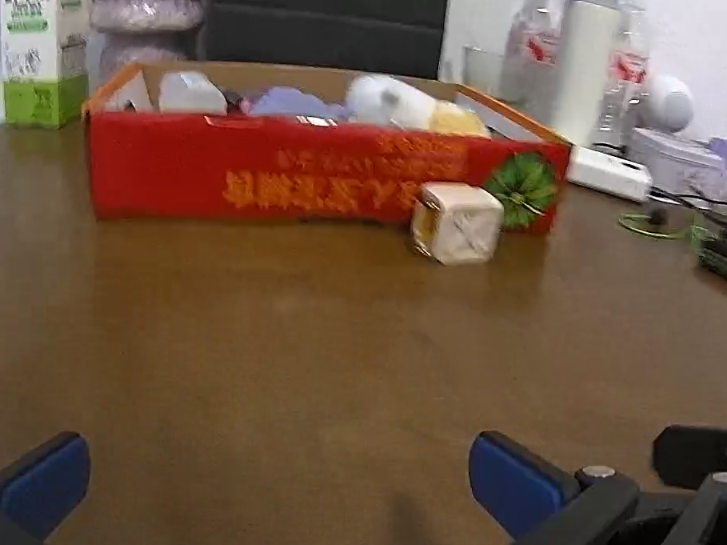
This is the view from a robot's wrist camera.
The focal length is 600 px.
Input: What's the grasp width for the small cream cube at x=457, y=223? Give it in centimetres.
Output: 5.6
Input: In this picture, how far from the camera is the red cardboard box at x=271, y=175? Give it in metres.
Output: 0.366
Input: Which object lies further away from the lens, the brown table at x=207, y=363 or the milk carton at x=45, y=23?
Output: milk carton
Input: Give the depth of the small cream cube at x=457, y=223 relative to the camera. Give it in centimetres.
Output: 34.1
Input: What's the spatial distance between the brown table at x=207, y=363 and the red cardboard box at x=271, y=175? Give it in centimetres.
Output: 15.7
